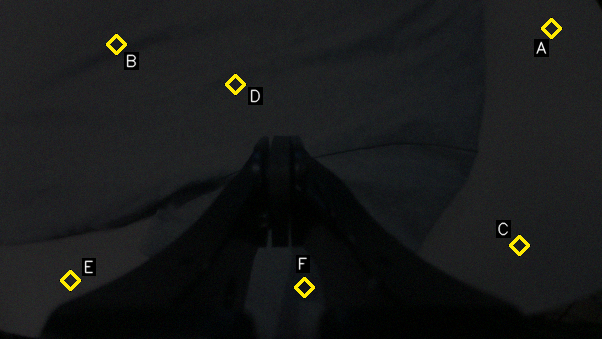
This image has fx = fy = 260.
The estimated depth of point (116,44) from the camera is 27 cm.
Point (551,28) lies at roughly 23 cm from the camera.
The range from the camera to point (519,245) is 19 cm.
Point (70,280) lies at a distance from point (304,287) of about 19 cm.
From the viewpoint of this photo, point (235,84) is 24 cm away.
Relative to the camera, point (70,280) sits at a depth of 21 cm.
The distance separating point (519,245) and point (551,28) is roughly 20 cm.
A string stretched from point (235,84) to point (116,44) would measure 14 cm.
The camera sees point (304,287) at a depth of 19 cm.
